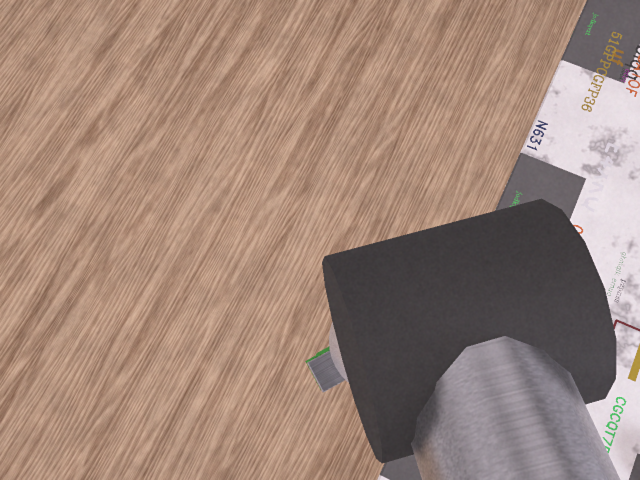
Query: The point at column 326, row 377 is less than 0.8 feet from camera, true?
Result: No.
Query: Which of the point at column 563, row 463 and the point at column 297, row 187 is at the greater distance from the camera?
Result: The point at column 297, row 187.
Query: Using depth, how far is the point at column 472, row 77 from the point at column 297, row 187 (feet)?
Result: 1.6 feet.
Query: What's the distance from my viewpoint to the point at column 472, row 77 (feet)?
Result: 6.5 feet.
Query: Next: the point at column 195, row 3 or the point at column 422, row 321, which is closer to the camera?
Result: The point at column 422, row 321.
Query: distance from camera to the point at column 345, row 466 (feet)?
Result: 5.4 feet.
Query: How far from the point at column 563, row 463 is the point at column 326, row 377 (feet)?
Result: 0.8 feet.
